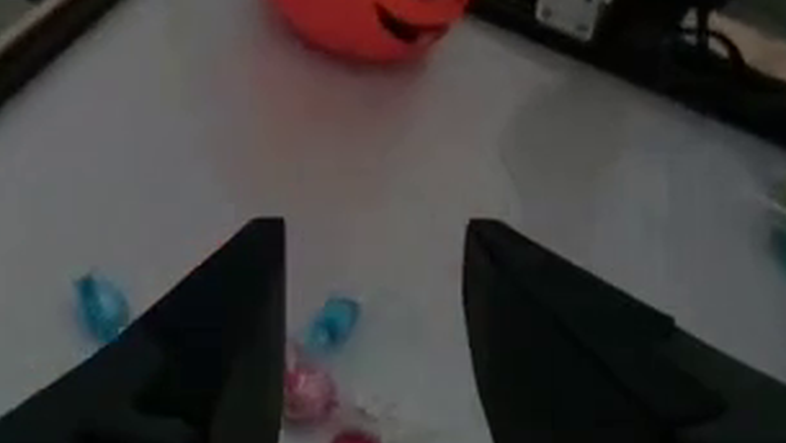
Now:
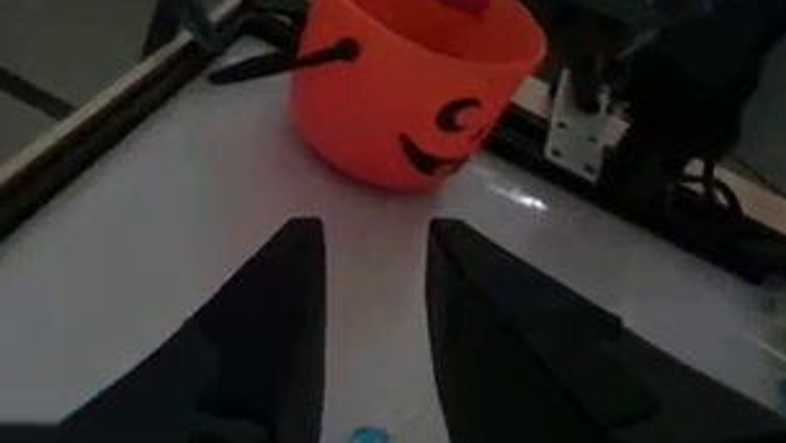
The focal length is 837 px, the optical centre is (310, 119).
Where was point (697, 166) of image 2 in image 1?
[691, 17]
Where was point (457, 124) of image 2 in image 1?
out of view
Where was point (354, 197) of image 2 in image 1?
[333, 72]
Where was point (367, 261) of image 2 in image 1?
[345, 135]
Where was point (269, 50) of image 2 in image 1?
out of view
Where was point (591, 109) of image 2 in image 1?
out of view
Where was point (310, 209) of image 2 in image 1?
[287, 87]
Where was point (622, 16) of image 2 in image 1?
out of view
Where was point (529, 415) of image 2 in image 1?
on the gripper
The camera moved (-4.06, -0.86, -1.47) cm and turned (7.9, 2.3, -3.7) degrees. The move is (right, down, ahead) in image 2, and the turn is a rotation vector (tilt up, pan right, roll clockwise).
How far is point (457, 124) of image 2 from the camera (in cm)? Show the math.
Match in image 1: out of view, so can't triangulate
Estimated depth ≈ 57.6 cm
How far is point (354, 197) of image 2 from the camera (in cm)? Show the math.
Match in image 1: (333, 72)
Lens distortion: small
With the camera's turn undone = (333, 72) rotated by (-7.9, -2.3, 3.7) degrees = (299, 188)
Shift in x = 299 − 354 = -55 px
Pixels from centre = 299 − 310 = -11 px
Depth = (focal length × move right − pixels from centre × move ahead) ÷ shift = (837 × (-4.06) − (-11) × (-1.47)) ÷ (-55) = (-3398.22 − 16.17) ÷ (-55) = -3414.39 ÷ (-55) = 62.1 cm
